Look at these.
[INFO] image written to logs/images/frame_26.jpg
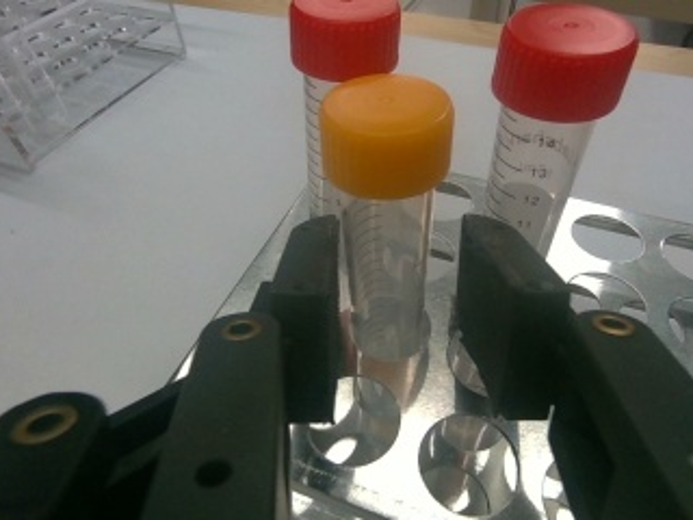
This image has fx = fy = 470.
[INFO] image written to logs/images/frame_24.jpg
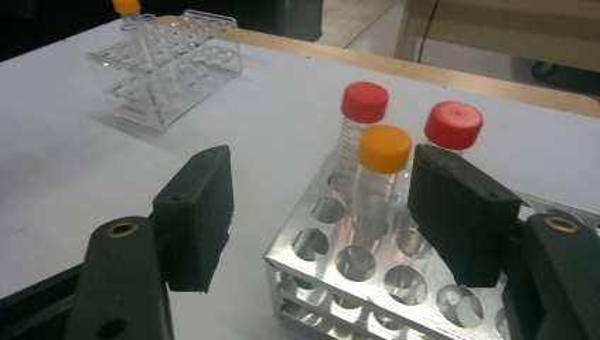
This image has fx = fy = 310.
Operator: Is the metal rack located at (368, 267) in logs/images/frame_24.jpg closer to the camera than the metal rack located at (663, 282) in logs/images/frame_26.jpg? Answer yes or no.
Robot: no
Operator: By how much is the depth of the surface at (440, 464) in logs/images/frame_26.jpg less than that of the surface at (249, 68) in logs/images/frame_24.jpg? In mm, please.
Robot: 357
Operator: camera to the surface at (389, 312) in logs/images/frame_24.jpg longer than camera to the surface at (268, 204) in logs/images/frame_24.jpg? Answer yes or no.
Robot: no
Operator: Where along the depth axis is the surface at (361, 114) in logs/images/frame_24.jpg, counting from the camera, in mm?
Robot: 140
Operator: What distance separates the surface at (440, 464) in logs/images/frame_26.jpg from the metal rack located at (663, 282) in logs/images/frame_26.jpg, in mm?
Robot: 73
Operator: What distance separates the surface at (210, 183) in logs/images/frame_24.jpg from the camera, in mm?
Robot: 81
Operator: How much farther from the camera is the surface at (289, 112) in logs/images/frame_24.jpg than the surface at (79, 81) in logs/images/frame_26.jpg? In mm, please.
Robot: 71
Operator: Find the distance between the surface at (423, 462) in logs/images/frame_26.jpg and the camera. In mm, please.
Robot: 88
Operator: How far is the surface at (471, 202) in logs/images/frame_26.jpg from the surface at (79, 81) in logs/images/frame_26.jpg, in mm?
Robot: 275
